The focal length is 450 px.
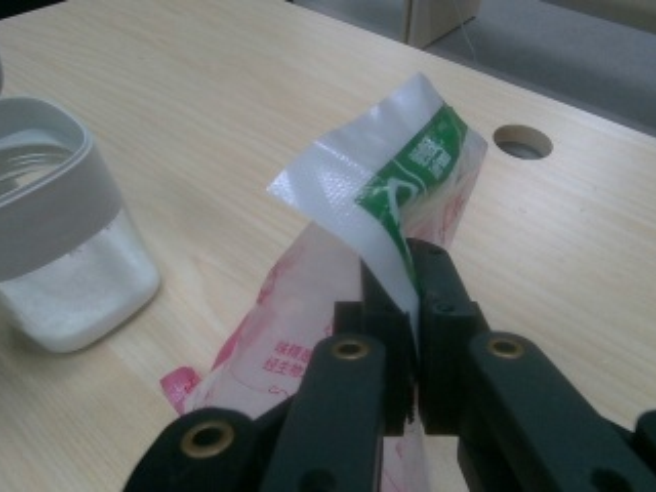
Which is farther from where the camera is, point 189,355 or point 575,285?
point 575,285

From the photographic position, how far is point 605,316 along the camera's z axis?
249 mm

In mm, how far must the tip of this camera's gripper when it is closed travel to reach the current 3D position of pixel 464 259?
184

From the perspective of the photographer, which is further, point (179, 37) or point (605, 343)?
point (179, 37)

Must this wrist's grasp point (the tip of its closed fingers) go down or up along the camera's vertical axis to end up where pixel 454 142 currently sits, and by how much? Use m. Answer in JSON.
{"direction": "up", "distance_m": 0.034}

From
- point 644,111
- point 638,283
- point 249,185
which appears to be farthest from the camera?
point 644,111

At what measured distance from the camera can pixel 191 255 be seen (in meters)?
0.29

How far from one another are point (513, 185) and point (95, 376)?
0.970 ft

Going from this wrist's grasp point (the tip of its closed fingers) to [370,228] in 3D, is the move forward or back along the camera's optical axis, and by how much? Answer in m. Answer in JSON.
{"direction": "back", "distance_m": 0.027}

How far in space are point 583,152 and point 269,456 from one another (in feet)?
1.23

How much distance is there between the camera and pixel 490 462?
0.203 feet

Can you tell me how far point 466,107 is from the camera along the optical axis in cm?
39.5

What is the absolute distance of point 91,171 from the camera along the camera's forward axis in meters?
0.20

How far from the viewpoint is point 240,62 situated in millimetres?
454

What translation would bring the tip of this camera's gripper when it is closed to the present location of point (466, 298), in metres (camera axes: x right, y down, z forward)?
(0.009, 0.003, -0.030)

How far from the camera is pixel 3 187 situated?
8.77 inches

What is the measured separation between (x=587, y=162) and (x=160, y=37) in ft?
1.46

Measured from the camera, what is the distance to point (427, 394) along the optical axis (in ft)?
0.25

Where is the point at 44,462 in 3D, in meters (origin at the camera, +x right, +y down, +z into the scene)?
(-0.129, 0.099, 0.211)

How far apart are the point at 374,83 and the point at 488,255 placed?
225 millimetres

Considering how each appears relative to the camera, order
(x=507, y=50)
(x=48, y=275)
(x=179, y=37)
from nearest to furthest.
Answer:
(x=48, y=275), (x=179, y=37), (x=507, y=50)

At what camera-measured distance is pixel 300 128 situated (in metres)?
0.38

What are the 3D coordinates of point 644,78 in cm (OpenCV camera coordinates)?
(122.2, -64.5, 162.8)

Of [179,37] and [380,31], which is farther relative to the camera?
[380,31]

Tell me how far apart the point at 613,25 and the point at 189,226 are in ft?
7.72

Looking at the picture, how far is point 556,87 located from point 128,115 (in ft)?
5.41

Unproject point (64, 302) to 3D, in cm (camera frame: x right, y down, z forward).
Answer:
(-12.9, 2.8, 22.7)
